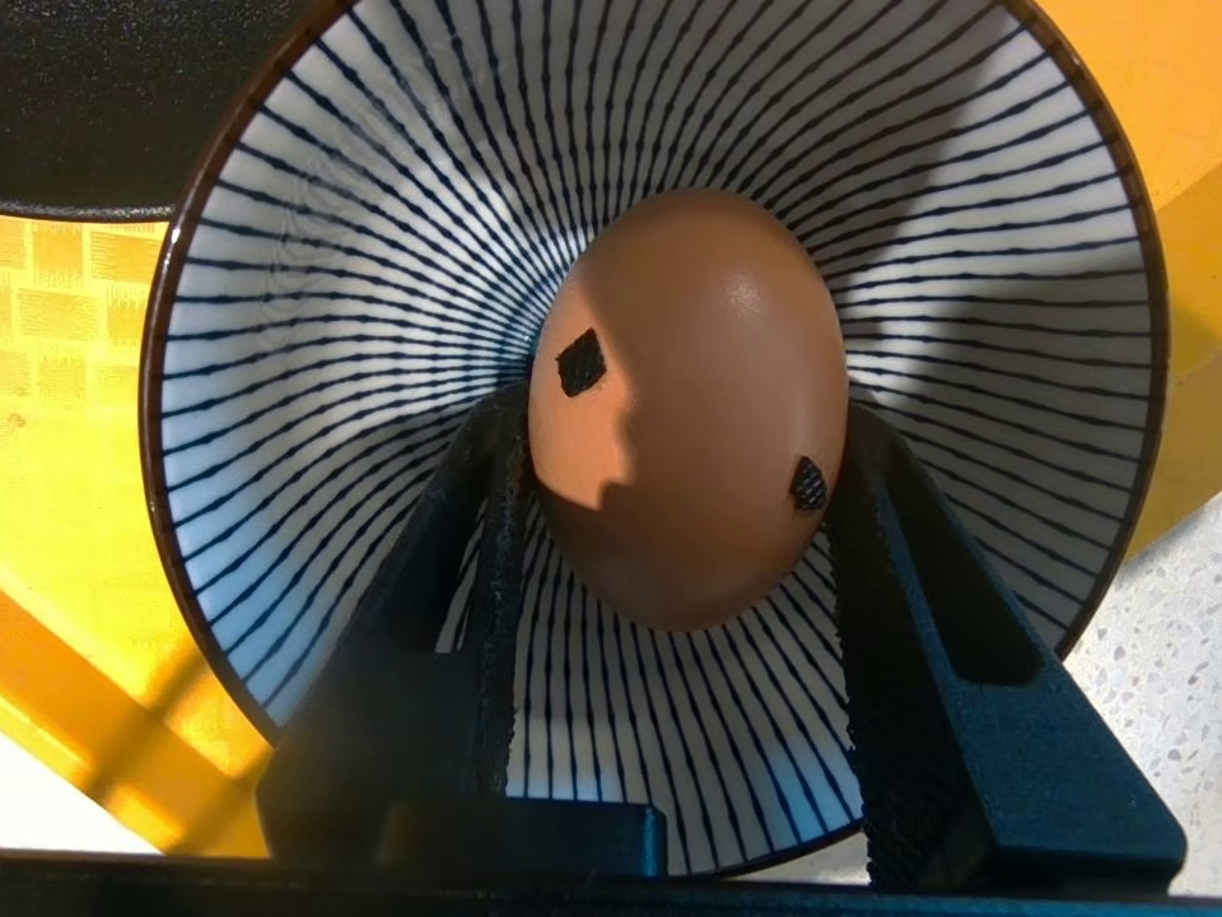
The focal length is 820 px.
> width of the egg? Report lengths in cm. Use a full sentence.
From the image, the width of the egg is estimated at 3.8 centimetres.
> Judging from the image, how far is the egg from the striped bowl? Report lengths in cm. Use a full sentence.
A straight line from the egg to the striped bowl would be 5.0 centimetres long.
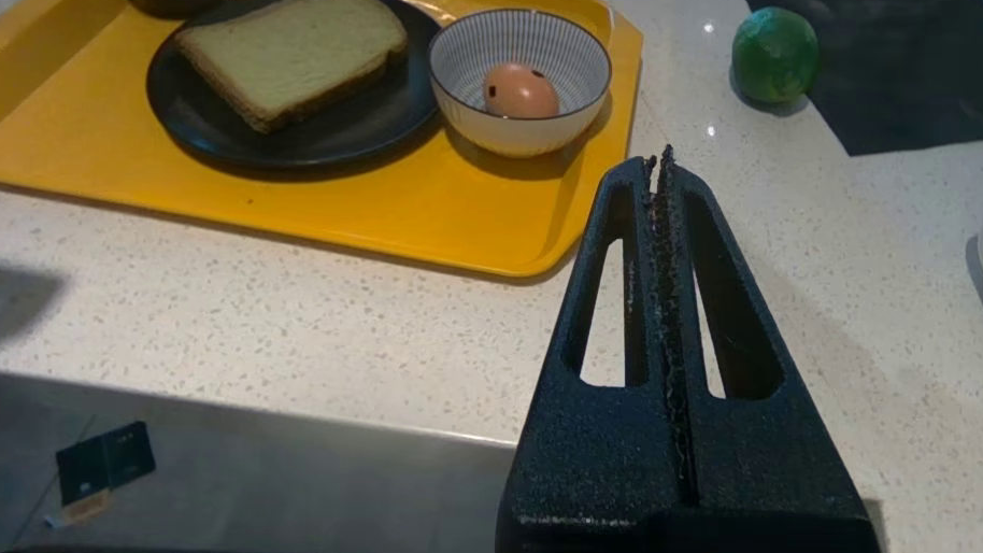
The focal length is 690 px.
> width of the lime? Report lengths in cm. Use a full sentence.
From the image, the width of the lime is estimated at 6.3 centimetres.
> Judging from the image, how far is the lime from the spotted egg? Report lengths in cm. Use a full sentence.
A straight line from the lime to the spotted egg would be 19.0 centimetres long.
